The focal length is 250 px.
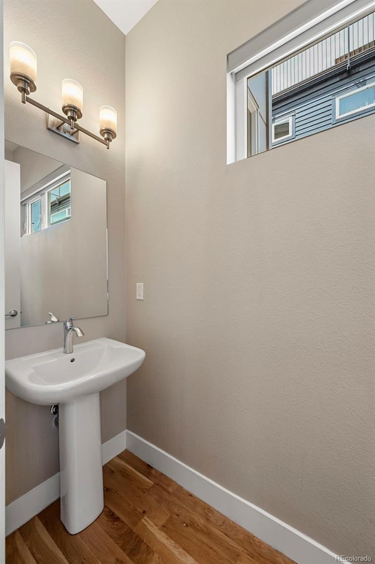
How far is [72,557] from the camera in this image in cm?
114

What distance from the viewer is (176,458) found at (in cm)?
157

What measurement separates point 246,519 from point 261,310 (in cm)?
105

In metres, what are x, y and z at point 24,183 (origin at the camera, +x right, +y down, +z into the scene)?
(-0.86, -0.52, 1.33)

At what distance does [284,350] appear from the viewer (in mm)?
1160

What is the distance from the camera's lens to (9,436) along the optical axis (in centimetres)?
125

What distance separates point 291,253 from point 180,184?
773mm

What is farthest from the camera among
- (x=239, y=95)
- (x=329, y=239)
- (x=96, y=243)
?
(x=96, y=243)

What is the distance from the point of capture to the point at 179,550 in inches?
46.3

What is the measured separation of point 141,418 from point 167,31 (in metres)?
2.48

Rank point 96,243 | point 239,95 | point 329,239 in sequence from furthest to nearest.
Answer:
point 96,243
point 239,95
point 329,239

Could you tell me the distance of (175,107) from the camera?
4.99ft

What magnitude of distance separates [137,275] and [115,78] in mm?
1348

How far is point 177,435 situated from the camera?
5.14ft

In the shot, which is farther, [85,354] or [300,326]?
[85,354]

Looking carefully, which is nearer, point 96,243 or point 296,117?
point 296,117

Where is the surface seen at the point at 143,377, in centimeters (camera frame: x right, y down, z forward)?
(-30, 65, 174)

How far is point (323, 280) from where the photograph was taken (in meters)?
1.05

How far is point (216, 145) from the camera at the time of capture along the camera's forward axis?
4.43 feet

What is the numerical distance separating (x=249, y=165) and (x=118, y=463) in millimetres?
1991

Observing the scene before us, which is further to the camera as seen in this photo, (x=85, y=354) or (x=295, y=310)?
(x=85, y=354)

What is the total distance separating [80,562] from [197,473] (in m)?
0.64

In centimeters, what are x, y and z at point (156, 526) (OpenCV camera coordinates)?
(-16, 123, 129)
